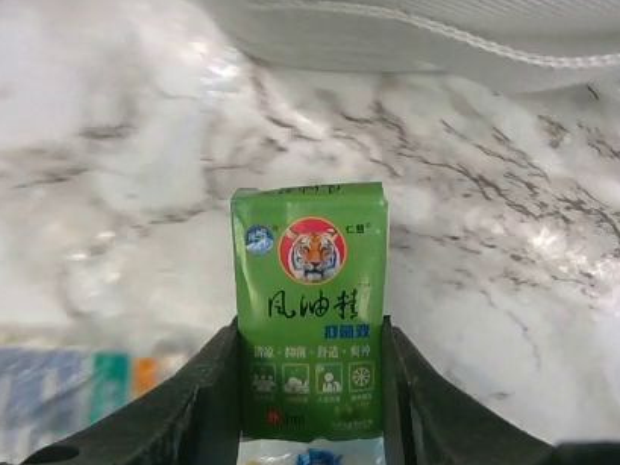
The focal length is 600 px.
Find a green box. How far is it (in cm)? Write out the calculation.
Position in the image: (311, 244)
Edges: (308, 186), (317, 436)
Apparent size = sqrt((317 - 308)^2 + (436 - 186)^2) = 250 px
Real size: about 5.7 cm
Depth = focal length * real size / apparent size = 600 * 5.7 / 250 = 13.7 cm
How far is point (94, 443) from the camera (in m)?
0.079
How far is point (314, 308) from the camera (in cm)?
13.3
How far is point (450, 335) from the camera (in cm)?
18.2
